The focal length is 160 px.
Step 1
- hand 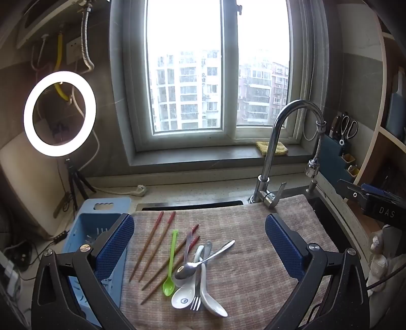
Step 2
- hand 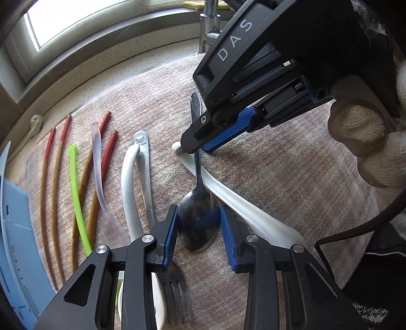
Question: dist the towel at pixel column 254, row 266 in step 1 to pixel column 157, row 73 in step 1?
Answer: 68.2 cm.

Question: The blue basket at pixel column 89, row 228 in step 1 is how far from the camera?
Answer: 36.9 cm.

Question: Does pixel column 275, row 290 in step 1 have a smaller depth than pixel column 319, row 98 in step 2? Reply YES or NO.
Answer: NO.

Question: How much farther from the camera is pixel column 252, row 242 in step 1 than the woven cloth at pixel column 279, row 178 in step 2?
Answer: 20.9 cm.

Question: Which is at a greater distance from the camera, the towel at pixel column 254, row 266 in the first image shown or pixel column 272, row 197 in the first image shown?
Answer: Pixel column 272, row 197 in the first image shown.

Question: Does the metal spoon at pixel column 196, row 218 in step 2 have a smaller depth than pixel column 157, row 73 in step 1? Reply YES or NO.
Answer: YES.

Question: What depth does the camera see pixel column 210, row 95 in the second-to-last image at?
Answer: 57.5 cm.

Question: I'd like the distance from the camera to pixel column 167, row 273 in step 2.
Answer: 10.2 cm.

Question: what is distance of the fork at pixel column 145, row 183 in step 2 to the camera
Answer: 13.0 cm.

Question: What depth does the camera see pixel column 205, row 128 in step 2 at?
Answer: 10.0 cm.

